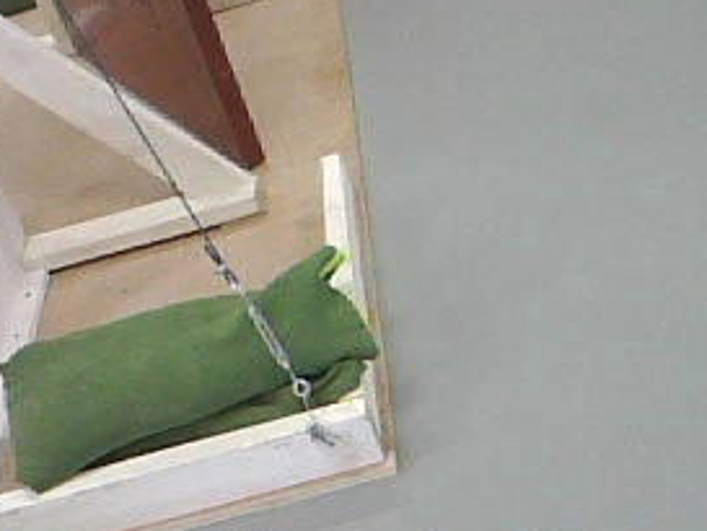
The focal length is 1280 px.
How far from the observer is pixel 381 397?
1558mm

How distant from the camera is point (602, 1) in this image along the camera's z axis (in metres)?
2.348

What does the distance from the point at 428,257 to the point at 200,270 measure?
36.0 centimetres

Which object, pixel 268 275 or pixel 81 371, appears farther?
pixel 268 275

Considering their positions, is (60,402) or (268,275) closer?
(60,402)

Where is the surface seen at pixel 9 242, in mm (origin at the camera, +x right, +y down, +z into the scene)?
(-538, -36, 2022)

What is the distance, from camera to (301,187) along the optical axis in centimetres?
207.1

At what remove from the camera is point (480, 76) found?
2.239 metres

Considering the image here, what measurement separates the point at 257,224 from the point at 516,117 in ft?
1.501

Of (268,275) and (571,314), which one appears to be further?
(268,275)

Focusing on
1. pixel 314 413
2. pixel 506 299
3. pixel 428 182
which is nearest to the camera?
pixel 314 413

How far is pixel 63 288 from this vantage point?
2.014 meters

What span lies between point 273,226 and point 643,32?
732 mm

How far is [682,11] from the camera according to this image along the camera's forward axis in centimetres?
221.3

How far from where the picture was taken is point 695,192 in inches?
68.97

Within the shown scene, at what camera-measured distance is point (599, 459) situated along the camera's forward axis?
138.2 cm

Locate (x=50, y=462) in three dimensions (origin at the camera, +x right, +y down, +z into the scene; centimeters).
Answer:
(-34.0, 22.2, 144.3)

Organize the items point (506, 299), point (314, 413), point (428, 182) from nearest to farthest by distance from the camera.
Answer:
point (314, 413)
point (506, 299)
point (428, 182)

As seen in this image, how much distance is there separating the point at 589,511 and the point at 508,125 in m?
0.885

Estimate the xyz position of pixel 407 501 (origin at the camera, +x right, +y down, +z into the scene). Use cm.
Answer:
(6.1, 26.3, 141.5)

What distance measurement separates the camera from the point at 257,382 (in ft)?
4.737

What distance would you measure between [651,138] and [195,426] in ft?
2.791

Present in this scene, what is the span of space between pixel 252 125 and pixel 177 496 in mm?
860
